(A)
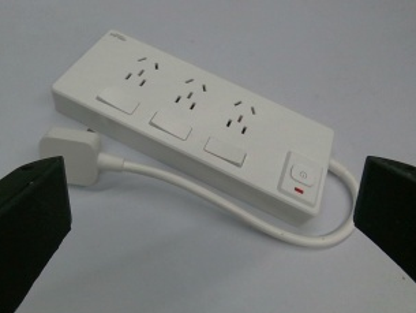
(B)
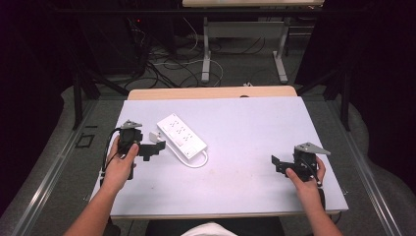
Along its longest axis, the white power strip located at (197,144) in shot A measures 21 cm.
